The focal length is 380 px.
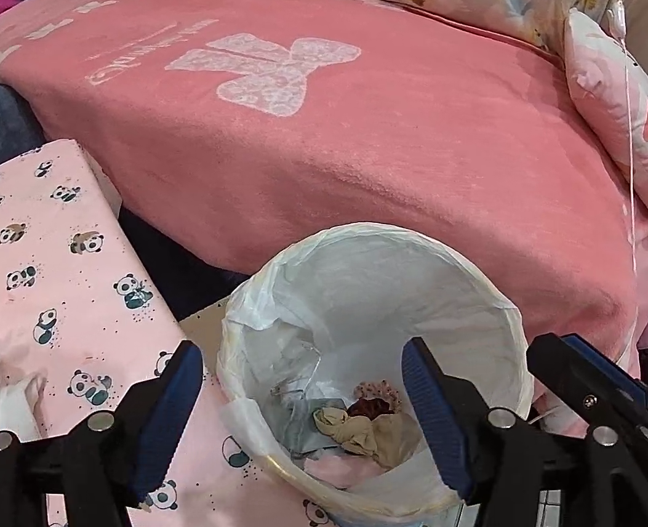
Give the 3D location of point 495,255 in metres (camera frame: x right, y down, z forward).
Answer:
(0.175, -0.006, 0.359)

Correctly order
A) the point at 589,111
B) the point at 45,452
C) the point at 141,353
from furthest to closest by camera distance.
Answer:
the point at 589,111
the point at 141,353
the point at 45,452

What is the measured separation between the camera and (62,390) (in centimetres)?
22.0

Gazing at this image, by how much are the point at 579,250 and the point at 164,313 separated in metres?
0.41

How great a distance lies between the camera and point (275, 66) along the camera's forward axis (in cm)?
46.9

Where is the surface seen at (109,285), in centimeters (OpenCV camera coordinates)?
(-17.9, 2.0, 28.2)

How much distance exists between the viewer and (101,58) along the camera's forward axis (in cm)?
44.5

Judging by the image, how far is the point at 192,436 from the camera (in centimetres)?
22.4

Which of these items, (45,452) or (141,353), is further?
(141,353)

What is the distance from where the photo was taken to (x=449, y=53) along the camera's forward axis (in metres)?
0.60

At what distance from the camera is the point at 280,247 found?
46.2cm

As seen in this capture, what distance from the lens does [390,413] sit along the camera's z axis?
458mm

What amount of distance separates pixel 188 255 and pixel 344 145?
348 millimetres

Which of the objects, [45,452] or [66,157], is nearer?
[45,452]

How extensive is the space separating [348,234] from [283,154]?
4.52 inches

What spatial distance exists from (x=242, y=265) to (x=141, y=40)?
42.1 cm

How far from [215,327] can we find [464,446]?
49.2 centimetres

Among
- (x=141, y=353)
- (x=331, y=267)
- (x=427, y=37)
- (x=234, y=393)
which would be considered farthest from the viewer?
(x=427, y=37)

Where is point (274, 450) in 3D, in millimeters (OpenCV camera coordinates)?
(-29, 116, 214)

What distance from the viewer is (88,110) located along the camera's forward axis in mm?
432

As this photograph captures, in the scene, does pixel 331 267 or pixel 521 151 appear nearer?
pixel 331 267

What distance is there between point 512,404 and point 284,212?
30.9 cm

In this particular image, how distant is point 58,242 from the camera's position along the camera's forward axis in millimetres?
298
